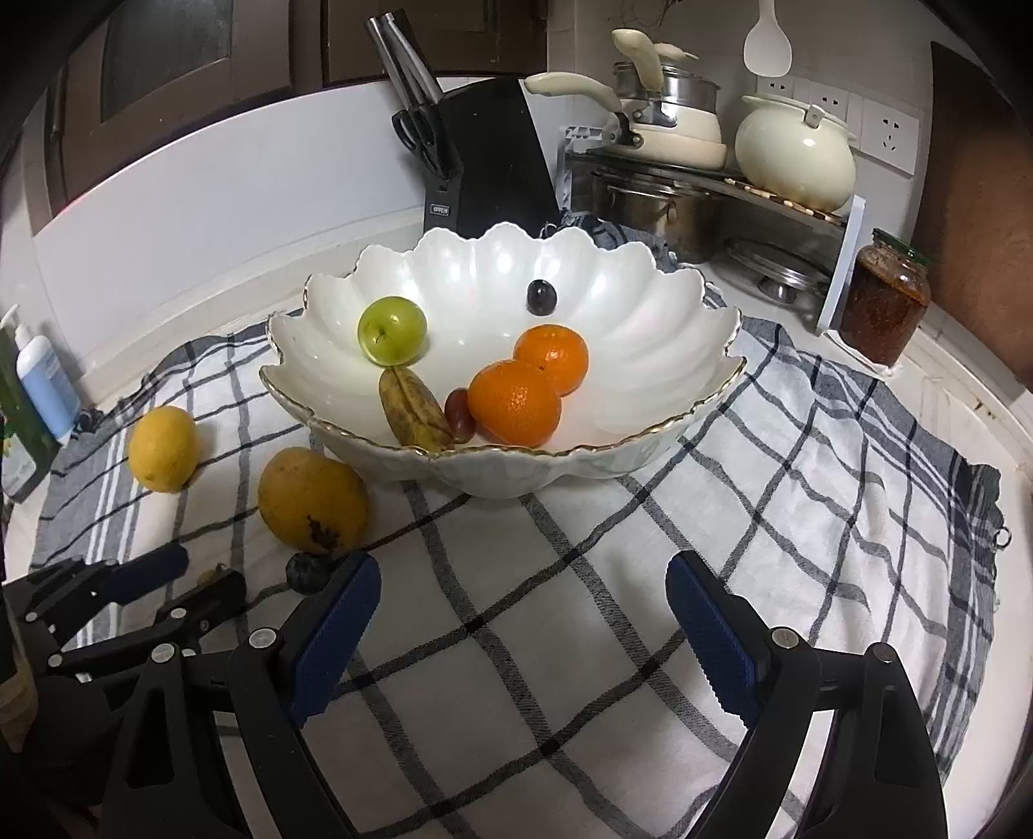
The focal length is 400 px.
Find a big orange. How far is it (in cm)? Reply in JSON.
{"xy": [511, 400], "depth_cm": 18.6}
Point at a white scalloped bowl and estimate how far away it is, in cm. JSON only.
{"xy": [658, 348], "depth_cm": 26.0}
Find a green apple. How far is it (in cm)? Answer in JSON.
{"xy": [392, 324], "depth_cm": 24.2}
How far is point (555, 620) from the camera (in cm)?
15.4
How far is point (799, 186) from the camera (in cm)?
29.2
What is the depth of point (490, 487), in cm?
15.6
